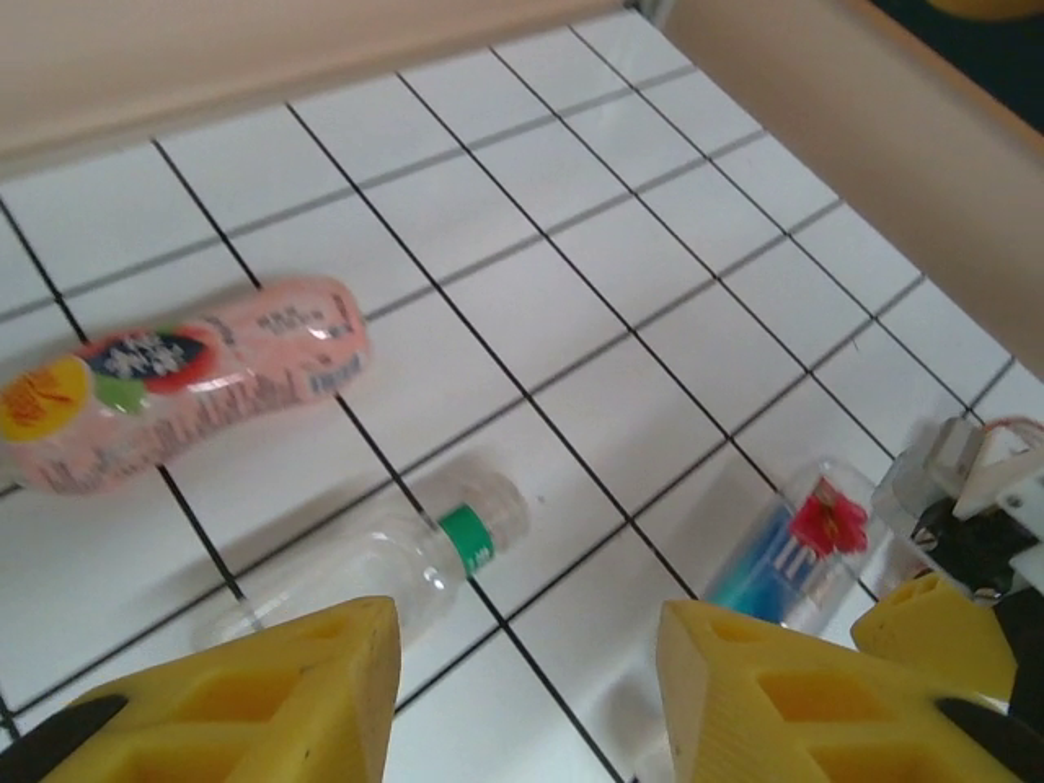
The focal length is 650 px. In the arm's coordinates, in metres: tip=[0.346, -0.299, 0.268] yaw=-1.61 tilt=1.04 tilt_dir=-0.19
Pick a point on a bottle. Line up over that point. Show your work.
Bottle: pixel (118, 406)
Where the gripper would land: (390, 742)
Gap right in the picture: about -0.139 m
Gap up in the picture: about 0.127 m
Picture right, in the arm's axes = (cos(yaw), sin(yaw)) = (cos(-1.61), sin(-1.61)) = (-0.039, -0.999)
Picture up, in the arm's axes = (-sin(yaw), cos(yaw)) = (0.999, -0.039)
Move = gap right * picture right + gap up * picture up = -0.139 * (-0.039, -0.999) + 0.127 * (0.999, -0.039) = (0.132, 0.134) m
Goal = tip + move = (0.346, -0.299) + (0.132, 0.134) = (0.478, -0.165) m
Distance to move = sqrt(0.132^2 + 0.134^2) = 0.188 m
Lined up to begin with (within 0.02 m)? 0.188 >= 0.02, so no
